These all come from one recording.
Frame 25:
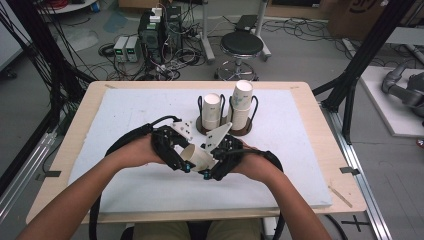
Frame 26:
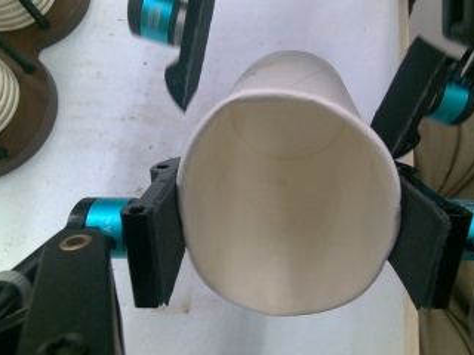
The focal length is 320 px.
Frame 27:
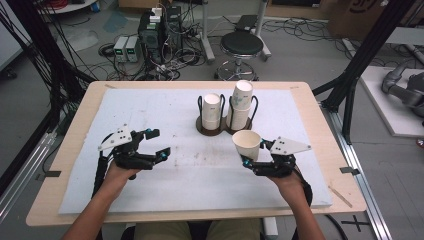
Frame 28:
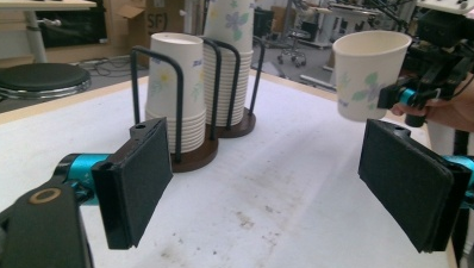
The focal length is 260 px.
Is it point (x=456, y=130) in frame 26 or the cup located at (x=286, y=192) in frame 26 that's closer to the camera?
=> cup located at (x=286, y=192) in frame 26
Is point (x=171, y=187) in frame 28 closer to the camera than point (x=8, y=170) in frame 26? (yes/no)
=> no
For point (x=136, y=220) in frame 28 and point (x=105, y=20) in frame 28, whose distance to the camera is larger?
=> point (x=105, y=20) in frame 28
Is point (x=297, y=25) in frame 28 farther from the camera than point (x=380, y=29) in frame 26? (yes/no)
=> yes
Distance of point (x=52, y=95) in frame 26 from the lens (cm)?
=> 23.8
